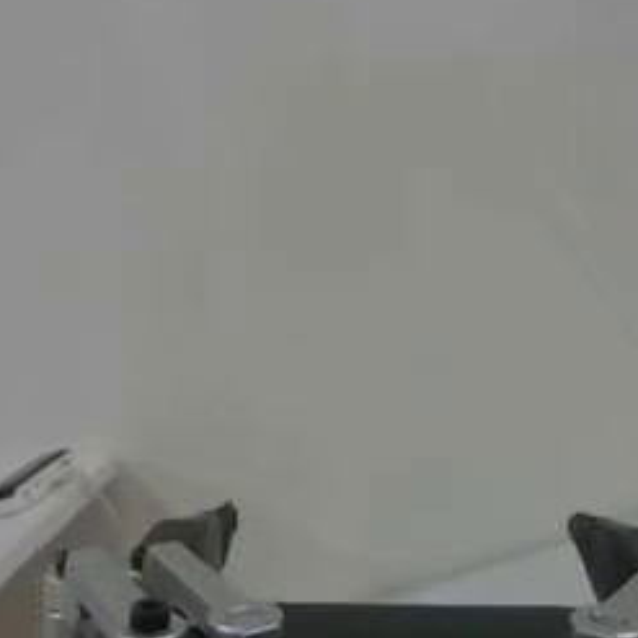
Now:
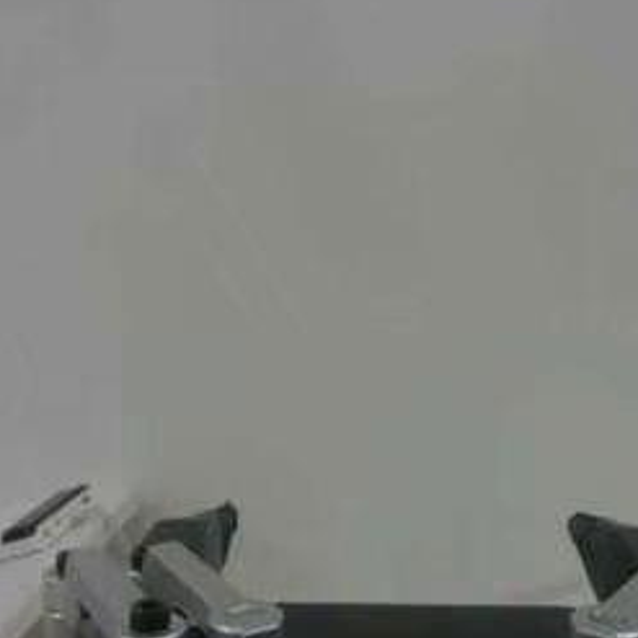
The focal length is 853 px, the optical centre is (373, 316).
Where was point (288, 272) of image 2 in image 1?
[262, 240]
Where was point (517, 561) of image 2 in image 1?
[487, 522]
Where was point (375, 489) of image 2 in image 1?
[349, 452]
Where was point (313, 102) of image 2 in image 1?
[286, 72]
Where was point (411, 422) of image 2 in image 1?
[383, 386]
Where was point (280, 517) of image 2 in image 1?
[256, 481]
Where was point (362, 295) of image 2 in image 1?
[335, 262]
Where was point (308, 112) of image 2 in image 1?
[281, 82]
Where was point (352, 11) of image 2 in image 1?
out of view
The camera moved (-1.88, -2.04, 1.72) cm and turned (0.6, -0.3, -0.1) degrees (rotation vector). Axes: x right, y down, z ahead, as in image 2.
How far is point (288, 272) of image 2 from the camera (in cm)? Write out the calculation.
Same point in image 1: (262, 240)
Lens distortion: small
Corrected for the turn = (262, 240) rotated by (-0.6, 0.3, 0.1) degrees = (267, 249)
Shift in y = 249 - 272 = -23 px
Pixels from centre = 249 - 316 = -67 px
Depth = (focal length · move down - pixels from centre · move ahead) / shift = (853 · (-2.04) - (-67) · 1.72) / (-23) = (-1740.12 - (-115.24)) / (-23) = -1624.88 / (-23) = 70.6 cm
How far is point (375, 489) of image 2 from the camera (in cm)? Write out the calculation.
Same point in image 1: (349, 452)
Lens distortion: small
Corrected for the turn = (349, 452) rotated by (-0.6, 0.3, 0.1) degrees = (353, 461)
Shift in y = 461 - 489 = -28 px
Pixels from centre = 461 - 316 = 145 px
Depth = (focal length · move down - pixels from centre · move ahead) / shift = (853 · (-2.04) - 145 · 1.72) / (-28) = (-1740.12 - 249.4) / (-28) = -1989.52 / (-28) = 71.1 cm
